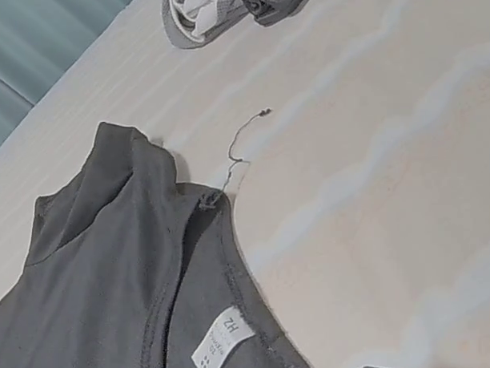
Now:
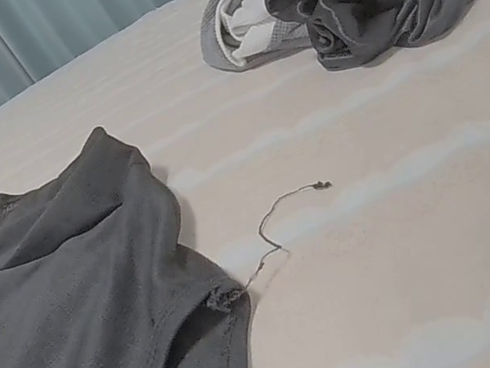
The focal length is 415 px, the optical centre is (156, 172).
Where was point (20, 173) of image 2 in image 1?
[49, 179]
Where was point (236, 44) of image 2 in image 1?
[192, 25]
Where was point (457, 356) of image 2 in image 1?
[353, 186]
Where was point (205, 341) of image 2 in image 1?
[206, 233]
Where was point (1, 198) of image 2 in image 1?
[40, 201]
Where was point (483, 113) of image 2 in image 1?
[368, 27]
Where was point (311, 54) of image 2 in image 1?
[249, 17]
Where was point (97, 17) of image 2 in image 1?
[74, 29]
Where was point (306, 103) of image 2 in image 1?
[251, 57]
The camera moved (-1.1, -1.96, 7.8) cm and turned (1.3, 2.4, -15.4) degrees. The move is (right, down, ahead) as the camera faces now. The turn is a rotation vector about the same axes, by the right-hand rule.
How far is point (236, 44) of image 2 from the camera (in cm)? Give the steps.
Match in image 1: (192, 25)
Lens distortion: small
Corrected for the turn = (192, 25) rotated by (-1.3, -2.4, 15.4) degrees = (211, 48)
Shift in x = 211 - 236 = -25 px
Pixels from centre = 211 - 156 = 55 px
Depth = (focal length · move right - pixels from centre · move ahead) / shift = (415 · (-1.1) - 55 · 7.8) / (-25) = (-456.5 - 429) / (-25) = -885.5 / (-25) = 35.4 cm
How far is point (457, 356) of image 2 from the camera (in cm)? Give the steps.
Match in image 1: (353, 186)
Lens distortion: too large to triangulate
Estimated depth ≈ 9.4 cm
